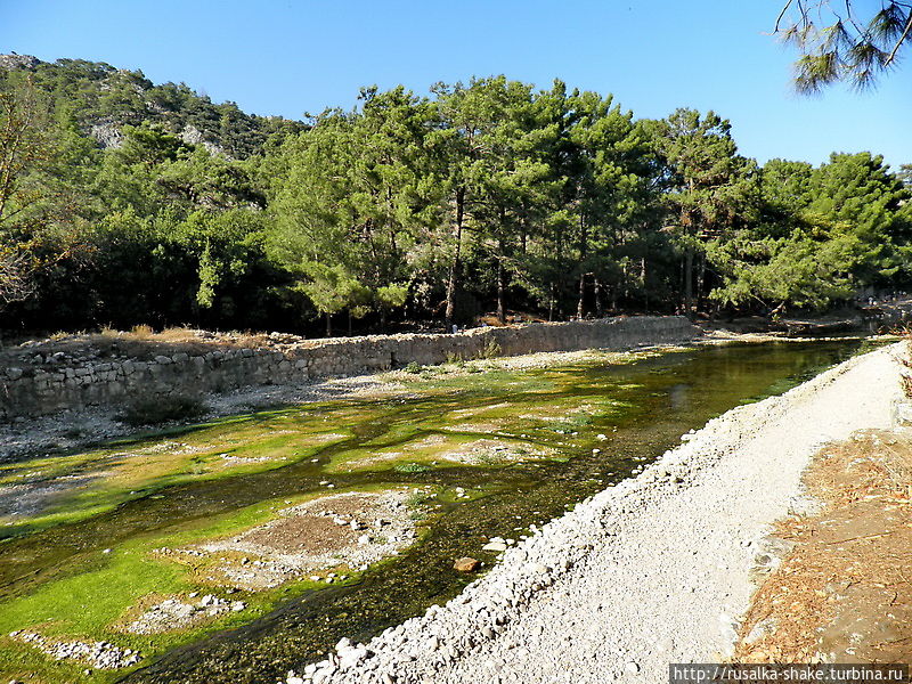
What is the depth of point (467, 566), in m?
5.170
